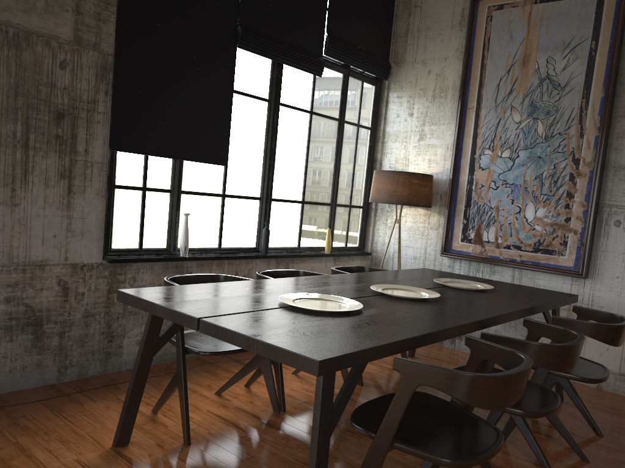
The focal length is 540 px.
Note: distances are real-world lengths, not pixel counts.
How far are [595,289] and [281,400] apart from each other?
3503mm

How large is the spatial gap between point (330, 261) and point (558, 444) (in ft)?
11.1

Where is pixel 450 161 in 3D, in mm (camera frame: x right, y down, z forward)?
(1680, -1099, 6575)

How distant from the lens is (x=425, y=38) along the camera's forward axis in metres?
6.78

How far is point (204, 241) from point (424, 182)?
2.62 metres

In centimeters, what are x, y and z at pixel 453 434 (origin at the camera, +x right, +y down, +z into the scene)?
(69, 89, 263)

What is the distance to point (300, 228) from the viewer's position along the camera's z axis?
250 inches

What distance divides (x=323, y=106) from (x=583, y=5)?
289 cm

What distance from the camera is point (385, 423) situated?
2443mm

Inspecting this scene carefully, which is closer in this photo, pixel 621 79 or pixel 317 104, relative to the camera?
pixel 621 79

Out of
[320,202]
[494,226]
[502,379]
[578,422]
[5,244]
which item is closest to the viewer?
[502,379]

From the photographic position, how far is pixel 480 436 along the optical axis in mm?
2662

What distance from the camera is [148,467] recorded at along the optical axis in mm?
3165

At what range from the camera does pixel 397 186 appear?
6.21 m

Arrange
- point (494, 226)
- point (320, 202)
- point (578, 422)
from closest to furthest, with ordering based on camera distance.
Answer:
point (578, 422) → point (494, 226) → point (320, 202)

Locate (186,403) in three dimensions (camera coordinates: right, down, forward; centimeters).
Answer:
(-82, 99, 353)

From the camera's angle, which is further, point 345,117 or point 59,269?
point 345,117

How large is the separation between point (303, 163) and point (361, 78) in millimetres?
1486

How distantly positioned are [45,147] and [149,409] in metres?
2.08

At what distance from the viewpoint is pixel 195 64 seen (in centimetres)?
489

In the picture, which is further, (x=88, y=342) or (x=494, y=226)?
(x=494, y=226)

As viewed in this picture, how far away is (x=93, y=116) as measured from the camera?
4236mm

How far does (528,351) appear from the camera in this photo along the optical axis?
9.76ft
